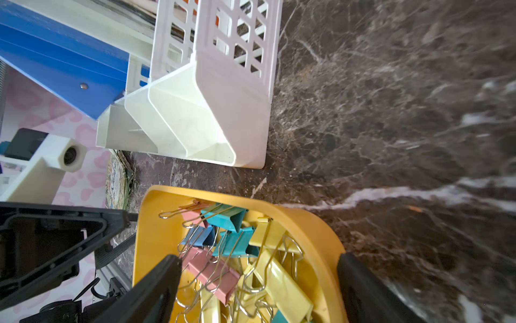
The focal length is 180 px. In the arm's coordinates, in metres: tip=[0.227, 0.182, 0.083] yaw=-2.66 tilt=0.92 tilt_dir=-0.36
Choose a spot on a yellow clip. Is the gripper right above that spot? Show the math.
Yellow clip: pixel (294, 304)
Spot straight below the gripper: (315, 240)
Offset right in the picture ≈ -0.007 m
Offset up in the picture ≈ -0.038 m
Picture right, in the arm's axes = (cos(yaw), sin(yaw)) = (cos(-2.66), sin(-2.66)) = (-0.886, -0.463)
Picture up, in the arm's axes = (-sin(yaw), cos(yaw)) = (0.463, -0.886)
Move = offset right × picture right + offset up × picture up = -0.007 × (-0.886, -0.463) + (-0.038) × (0.463, -0.886) = (-0.011, 0.037) m
Goal = tip + move = (0.227, 0.182) + (-0.011, 0.037) = (0.216, 0.219) m
Length of the move = √((-0.011)² + 0.037²) = 0.039 m
Lined up (within 0.02 m)? 0.039 ≥ 0.02, so no
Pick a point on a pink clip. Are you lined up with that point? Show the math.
Pink clip: pixel (223, 293)
Spot straight below the gripper: (315, 240)
Offset right in the picture ≈ -0.081 m
Offset up in the picture ≈ -0.051 m
Picture right, in the arm's axes = (cos(yaw), sin(yaw)) = (cos(-2.66), sin(-2.66)) = (-0.886, -0.463)
Picture up, in the arm's axes = (-sin(yaw), cos(yaw)) = (0.463, -0.886)
Move = offset right × picture right + offset up × picture up = -0.081 × (-0.886, -0.463) + (-0.051) × (0.463, -0.886) = (0.048, 0.083) m
Goal = tip + move = (0.227, 0.182) + (0.048, 0.083) = (0.275, 0.265) m
Length of the move = √(0.048² + 0.083²) = 0.096 m
Lined up (within 0.02 m)? 0.096 ≥ 0.02, so no
